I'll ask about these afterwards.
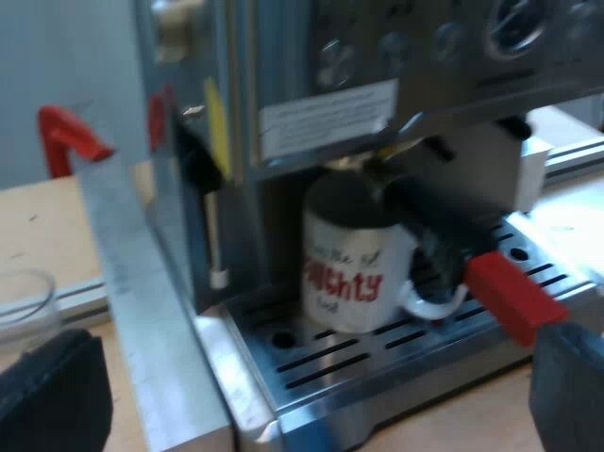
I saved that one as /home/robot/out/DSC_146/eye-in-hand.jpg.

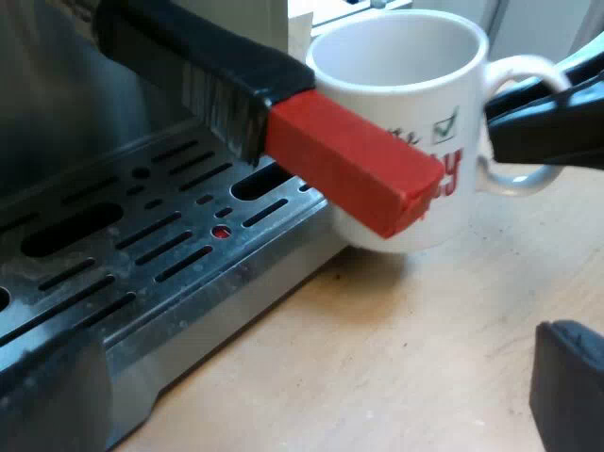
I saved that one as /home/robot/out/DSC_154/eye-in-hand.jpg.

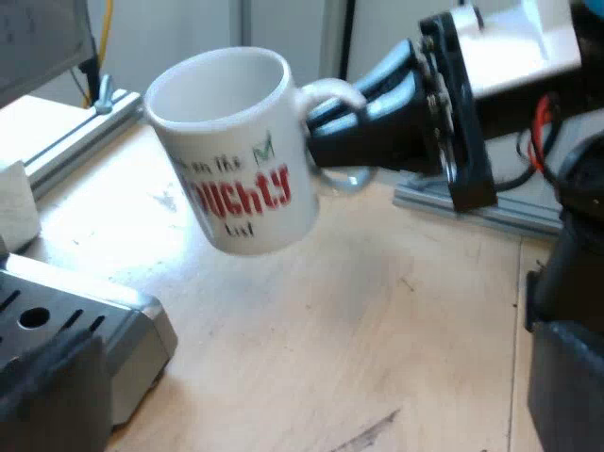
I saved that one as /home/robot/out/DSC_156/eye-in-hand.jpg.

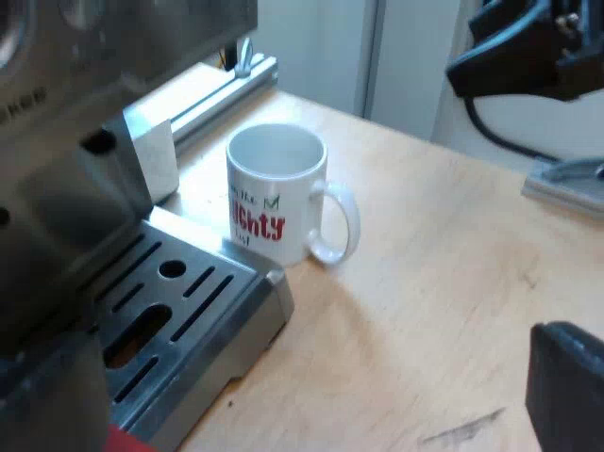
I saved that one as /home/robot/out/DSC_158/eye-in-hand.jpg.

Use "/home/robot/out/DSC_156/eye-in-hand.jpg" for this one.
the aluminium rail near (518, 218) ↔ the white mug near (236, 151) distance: 37.8 cm
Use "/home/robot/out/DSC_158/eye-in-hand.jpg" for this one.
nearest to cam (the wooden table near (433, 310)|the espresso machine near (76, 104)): The espresso machine
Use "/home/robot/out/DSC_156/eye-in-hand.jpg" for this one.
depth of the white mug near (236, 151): 29.3 cm
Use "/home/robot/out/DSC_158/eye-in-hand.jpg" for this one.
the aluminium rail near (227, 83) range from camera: 66.0 cm
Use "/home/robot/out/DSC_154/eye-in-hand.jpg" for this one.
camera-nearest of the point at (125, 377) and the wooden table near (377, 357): The point at (125, 377)
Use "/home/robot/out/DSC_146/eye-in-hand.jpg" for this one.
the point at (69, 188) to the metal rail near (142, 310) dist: 30.3 cm
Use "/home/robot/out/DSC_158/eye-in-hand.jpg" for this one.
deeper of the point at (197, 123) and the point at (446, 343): The point at (197, 123)
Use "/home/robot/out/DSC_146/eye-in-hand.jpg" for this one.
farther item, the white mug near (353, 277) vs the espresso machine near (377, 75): The white mug
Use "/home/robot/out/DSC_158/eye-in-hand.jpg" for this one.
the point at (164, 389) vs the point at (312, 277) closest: The point at (164, 389)
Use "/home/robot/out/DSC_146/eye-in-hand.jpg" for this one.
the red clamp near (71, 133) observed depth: 66.0 cm
